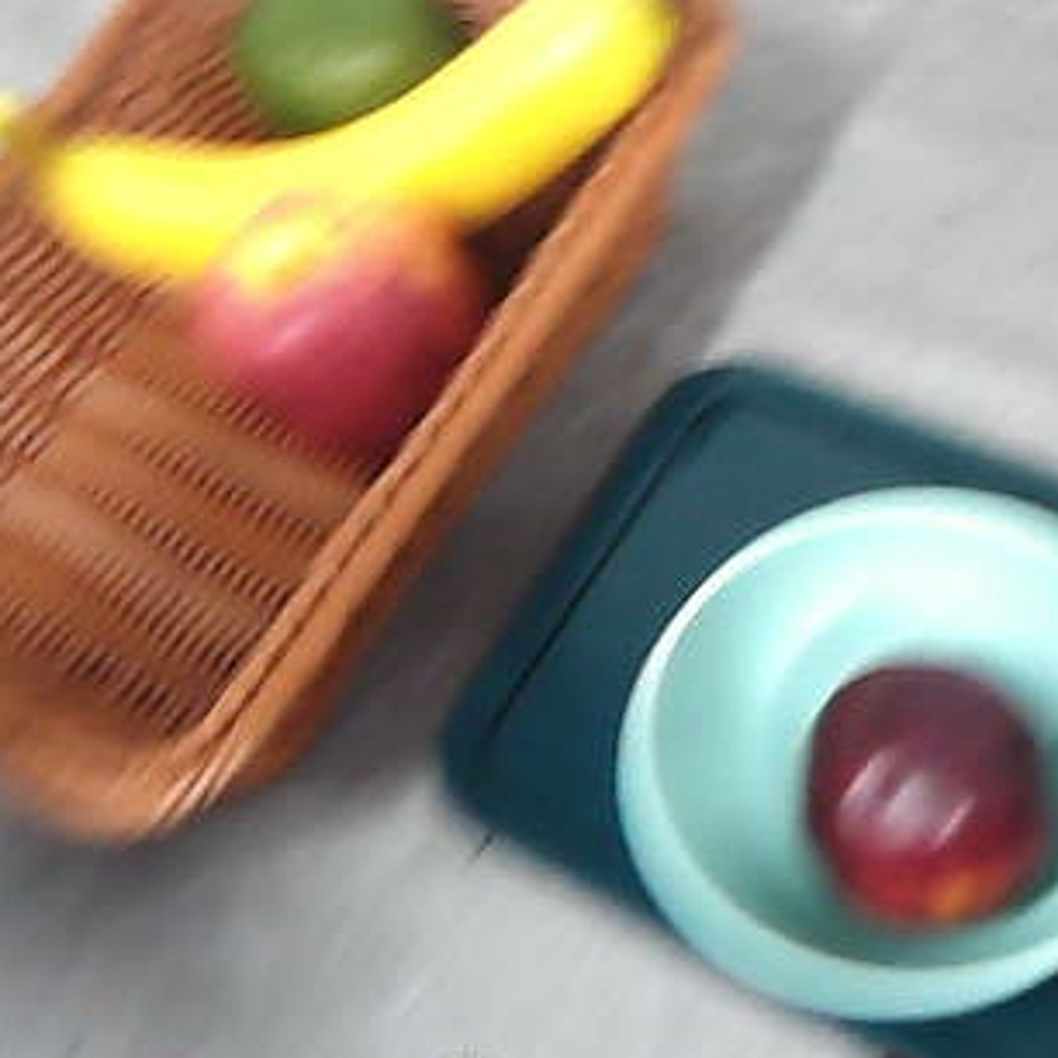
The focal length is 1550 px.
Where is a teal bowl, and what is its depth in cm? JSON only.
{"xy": [942, 575], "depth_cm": 37.6}
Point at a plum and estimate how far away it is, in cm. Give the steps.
Location: (928, 776)
Edge pixels: (928, 665), (928, 924)
Size in the image = 924 − 665 = 259 px
True size ≈ 5.6 cm
Distance from the camera = focal length × true size / size in the image = 1550 × 5.6 / 259 = 33.5 cm
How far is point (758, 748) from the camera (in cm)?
38.3
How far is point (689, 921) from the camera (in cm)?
33.9
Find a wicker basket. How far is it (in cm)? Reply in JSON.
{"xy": [5, 516], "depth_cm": 48.1}
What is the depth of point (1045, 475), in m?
0.42
